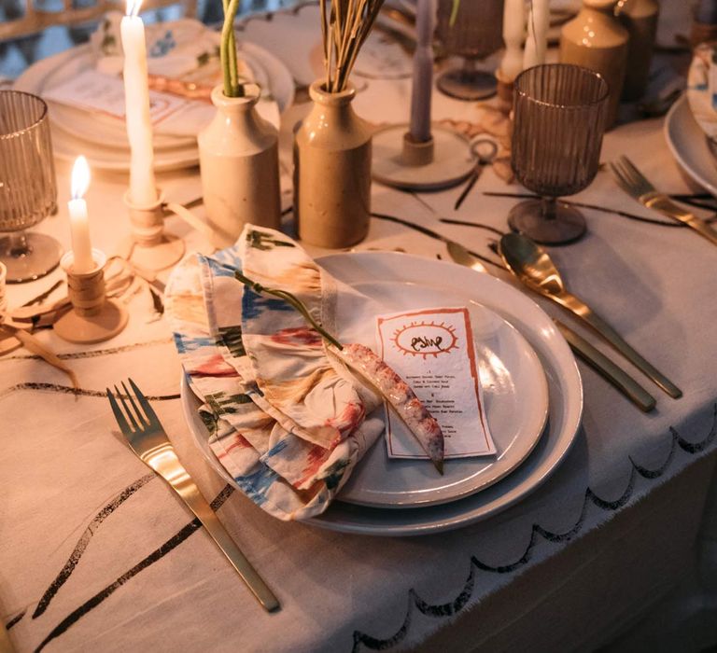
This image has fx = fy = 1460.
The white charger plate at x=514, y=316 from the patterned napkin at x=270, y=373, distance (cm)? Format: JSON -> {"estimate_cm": 18.8}
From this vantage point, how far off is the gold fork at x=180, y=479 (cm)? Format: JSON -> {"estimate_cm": 91.1}
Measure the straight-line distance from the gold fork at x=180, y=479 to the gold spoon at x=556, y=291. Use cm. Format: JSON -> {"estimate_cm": 32.3}
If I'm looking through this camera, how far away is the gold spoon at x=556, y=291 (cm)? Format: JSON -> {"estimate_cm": 106.6}
